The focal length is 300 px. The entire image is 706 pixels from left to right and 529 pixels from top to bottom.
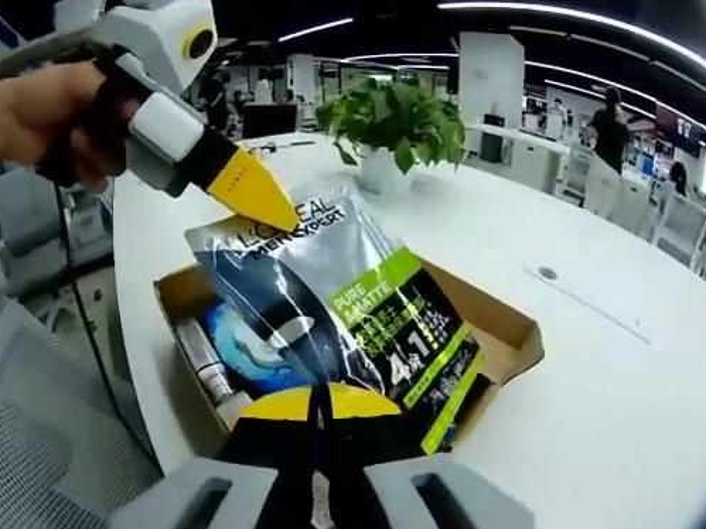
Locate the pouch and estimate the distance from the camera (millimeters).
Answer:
(340, 303), 138 millimeters

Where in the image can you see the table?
(630, 388)

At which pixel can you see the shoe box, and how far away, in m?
(495,324), 0.320 m

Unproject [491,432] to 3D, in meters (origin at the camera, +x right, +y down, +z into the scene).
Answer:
(0.136, 0.158, 0.230)

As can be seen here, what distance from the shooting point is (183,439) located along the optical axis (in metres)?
0.21

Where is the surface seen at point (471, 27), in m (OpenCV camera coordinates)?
(2.392, -4.350, 3.937)

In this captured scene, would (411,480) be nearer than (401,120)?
Yes

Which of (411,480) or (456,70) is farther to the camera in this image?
(456,70)

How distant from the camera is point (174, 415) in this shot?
22.5 cm

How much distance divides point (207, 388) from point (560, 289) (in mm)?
529

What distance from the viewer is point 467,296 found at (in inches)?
13.63

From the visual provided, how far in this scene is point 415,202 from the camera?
0.70 meters

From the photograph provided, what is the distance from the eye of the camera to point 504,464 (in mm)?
198

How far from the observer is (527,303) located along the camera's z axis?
0.39 meters

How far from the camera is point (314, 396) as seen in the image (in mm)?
105

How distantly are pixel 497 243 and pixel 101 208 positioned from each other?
2419 mm

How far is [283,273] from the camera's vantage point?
0.13 meters

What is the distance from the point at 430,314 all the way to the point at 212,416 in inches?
8.65

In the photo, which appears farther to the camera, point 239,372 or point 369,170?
point 369,170

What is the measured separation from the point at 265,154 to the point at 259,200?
1113 mm
